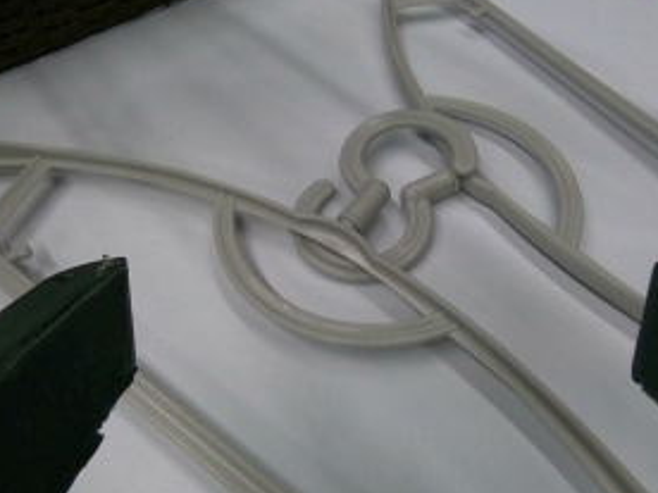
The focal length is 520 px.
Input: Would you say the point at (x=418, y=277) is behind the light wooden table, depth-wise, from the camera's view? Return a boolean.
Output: Can't see any light wooden table.
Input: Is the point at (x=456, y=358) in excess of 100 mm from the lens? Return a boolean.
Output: True
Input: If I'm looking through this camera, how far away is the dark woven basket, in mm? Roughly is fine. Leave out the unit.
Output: 316
